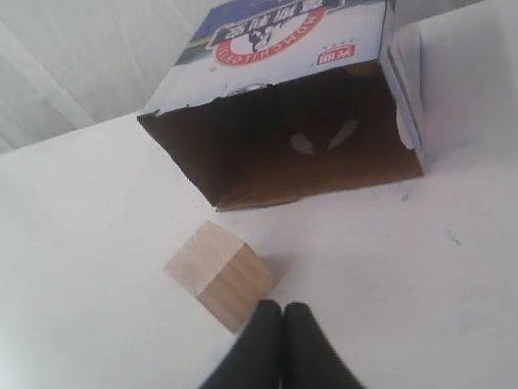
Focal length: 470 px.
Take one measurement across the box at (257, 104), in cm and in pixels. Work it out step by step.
Physical span ≈ 25.9 cm
Edges: (145, 107), (419, 100)
Span in pixels = sqrt((419 - 145)^2 + (107 - 100)^2) = 274 px
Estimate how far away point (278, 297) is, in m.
0.418
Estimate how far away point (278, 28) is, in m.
0.455
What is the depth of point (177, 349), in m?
0.431
